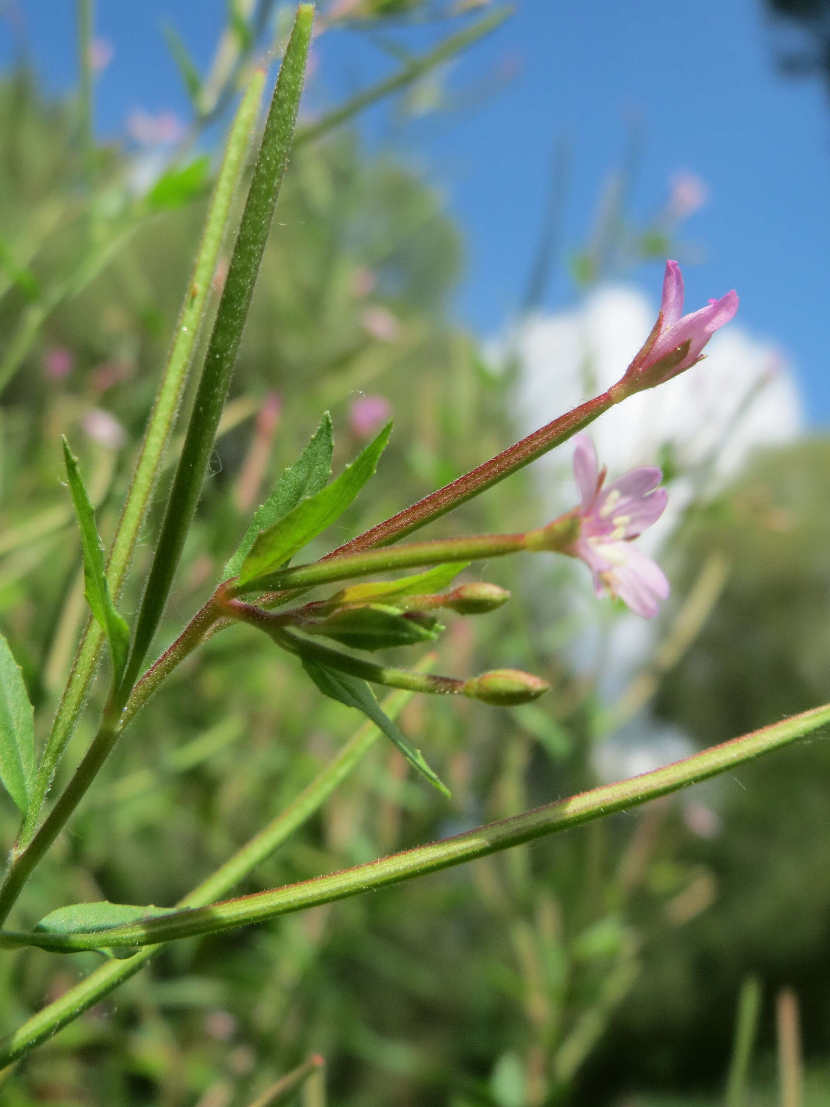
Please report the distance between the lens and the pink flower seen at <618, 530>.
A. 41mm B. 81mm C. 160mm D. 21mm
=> B.
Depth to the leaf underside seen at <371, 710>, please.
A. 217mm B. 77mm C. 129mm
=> B.
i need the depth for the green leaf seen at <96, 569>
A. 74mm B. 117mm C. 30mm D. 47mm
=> A.
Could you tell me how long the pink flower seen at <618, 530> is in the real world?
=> 10mm
